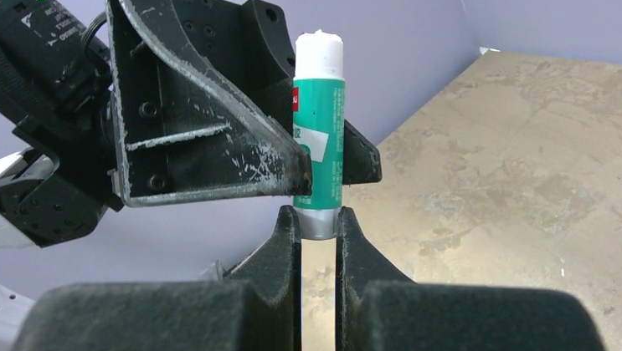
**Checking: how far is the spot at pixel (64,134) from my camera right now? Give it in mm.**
~226 mm

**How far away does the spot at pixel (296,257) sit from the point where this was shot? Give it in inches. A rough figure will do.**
~4 in

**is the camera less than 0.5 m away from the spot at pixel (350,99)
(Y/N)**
N

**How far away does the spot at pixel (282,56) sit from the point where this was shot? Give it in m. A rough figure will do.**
~0.18 m

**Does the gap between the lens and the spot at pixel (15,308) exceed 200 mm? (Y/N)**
Y

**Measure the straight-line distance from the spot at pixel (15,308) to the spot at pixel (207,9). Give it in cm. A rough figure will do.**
~40 cm

